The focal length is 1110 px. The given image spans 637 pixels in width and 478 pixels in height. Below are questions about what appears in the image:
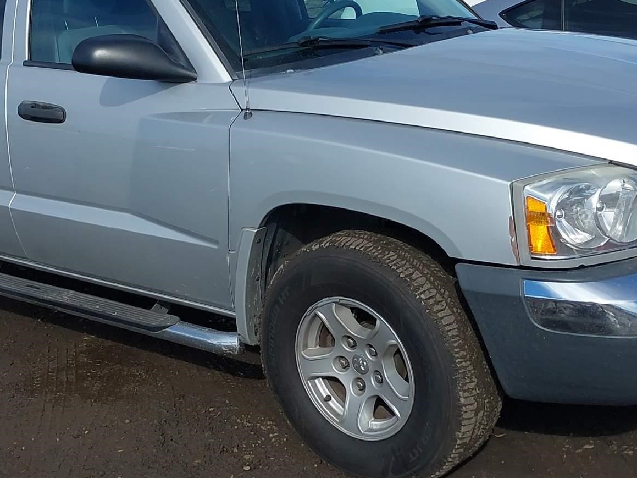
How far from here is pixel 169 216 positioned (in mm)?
4167

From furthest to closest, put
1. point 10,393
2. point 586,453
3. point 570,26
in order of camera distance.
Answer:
point 570,26 → point 10,393 → point 586,453

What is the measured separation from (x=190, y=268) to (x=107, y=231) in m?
0.43

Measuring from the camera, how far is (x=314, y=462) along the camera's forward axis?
13.4 feet

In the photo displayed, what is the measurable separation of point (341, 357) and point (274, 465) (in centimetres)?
54

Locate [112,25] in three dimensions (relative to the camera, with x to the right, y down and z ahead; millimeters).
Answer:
(-833, -864, 4418)

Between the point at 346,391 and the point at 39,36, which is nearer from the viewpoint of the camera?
the point at 346,391

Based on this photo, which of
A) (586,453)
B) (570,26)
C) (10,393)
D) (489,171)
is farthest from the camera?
(570,26)

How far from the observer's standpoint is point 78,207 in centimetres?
448

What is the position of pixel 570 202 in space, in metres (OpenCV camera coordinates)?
(0.74, -0.11, 3.31)

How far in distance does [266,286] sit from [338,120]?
696 mm

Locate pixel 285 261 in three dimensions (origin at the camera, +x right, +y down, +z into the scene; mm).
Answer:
(-115, 77, 3852)

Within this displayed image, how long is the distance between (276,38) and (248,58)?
202 millimetres

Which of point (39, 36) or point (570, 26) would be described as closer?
point (39, 36)

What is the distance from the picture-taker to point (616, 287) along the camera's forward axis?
3.28 meters

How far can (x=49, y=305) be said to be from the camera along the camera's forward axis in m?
4.71

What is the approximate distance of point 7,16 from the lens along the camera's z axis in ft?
15.4

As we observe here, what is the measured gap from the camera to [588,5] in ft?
24.6

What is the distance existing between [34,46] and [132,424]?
5.32ft

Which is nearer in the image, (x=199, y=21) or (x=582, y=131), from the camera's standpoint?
(x=582, y=131)

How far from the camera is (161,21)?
4204 mm

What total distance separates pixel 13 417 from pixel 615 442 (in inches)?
94.3

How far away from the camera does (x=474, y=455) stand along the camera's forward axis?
3.88 m
